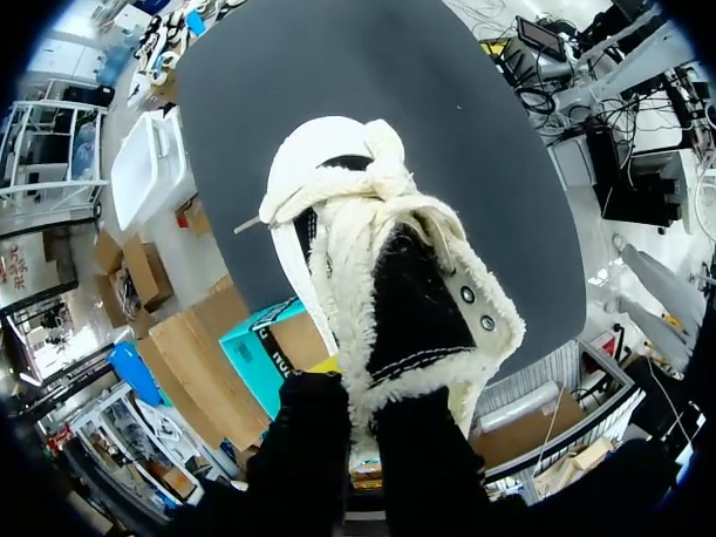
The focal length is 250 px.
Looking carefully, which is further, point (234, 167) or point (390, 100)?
point (234, 167)

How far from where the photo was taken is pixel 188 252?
1.395 m

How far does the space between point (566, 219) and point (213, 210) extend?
2.407ft

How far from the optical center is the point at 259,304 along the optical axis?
497 millimetres

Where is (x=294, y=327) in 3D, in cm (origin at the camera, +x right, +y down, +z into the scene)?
(-12.9, 12.1, 48.6)

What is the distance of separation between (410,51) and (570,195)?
1.158 metres

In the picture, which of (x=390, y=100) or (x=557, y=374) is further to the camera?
(x=557, y=374)

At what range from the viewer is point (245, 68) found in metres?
0.381

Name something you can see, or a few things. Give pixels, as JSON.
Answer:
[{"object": "shoe", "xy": [386, 265]}]

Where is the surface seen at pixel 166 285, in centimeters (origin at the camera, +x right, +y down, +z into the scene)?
(-143.5, 14.2, 145.4)

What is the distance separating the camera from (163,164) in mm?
570

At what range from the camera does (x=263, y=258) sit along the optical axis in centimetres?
47.1

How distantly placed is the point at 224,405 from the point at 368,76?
915mm

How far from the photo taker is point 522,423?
1015 millimetres

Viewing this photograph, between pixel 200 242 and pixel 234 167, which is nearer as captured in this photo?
pixel 234 167

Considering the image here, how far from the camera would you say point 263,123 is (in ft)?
1.335

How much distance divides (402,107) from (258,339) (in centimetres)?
50.6

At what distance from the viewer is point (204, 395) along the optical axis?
0.557 metres
